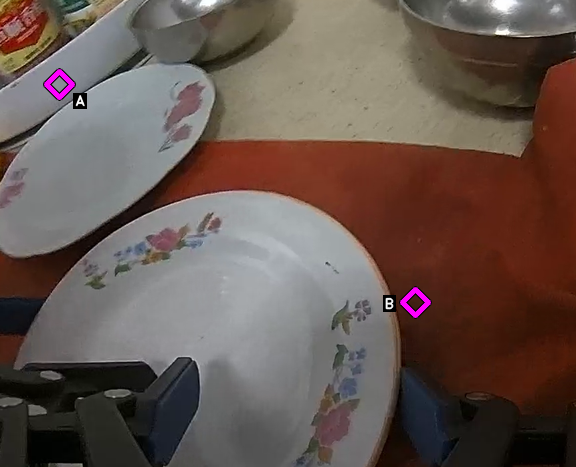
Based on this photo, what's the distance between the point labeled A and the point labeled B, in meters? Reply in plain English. ~0.332 m
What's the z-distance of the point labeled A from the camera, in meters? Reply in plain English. Estimated at 0.362 m.
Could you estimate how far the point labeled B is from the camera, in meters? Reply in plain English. 0.176 m, roughly.
